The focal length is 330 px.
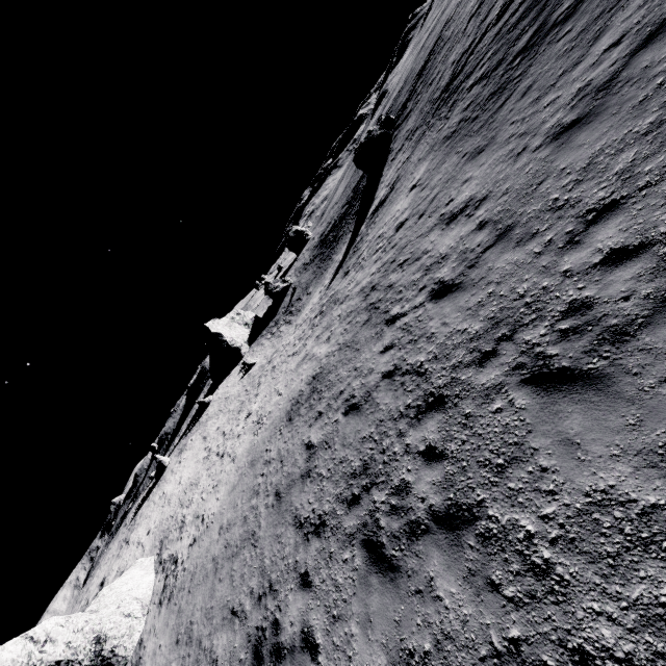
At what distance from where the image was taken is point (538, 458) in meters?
4.22

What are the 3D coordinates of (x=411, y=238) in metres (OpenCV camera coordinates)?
(3.03, -3.63, 12.83)

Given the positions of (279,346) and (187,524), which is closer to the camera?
(187,524)

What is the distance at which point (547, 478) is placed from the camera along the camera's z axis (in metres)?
4.01

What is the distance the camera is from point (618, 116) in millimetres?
5902

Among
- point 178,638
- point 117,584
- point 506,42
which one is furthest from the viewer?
point 117,584

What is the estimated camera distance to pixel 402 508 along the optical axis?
5.84m

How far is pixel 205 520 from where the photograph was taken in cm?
1636

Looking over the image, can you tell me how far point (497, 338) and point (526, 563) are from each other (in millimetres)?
3369

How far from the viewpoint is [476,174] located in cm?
1024

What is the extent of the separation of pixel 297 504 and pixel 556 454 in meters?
7.29

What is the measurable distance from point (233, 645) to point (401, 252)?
512 inches

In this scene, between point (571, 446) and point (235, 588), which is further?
point (235, 588)

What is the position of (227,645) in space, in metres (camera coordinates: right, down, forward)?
(-2.68, 7.95, 8.46)

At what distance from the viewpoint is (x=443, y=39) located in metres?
30.1

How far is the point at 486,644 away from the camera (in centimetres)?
371

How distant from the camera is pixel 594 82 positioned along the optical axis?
22.8 ft

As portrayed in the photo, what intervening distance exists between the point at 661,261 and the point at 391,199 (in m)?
19.1

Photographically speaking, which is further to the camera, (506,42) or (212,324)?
(212,324)

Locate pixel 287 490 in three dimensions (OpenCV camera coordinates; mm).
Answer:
(-1414, 4923, 10398)

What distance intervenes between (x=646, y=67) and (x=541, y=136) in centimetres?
207

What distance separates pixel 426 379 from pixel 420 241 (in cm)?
629

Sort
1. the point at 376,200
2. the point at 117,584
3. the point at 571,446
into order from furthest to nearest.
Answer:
the point at 376,200
the point at 117,584
the point at 571,446
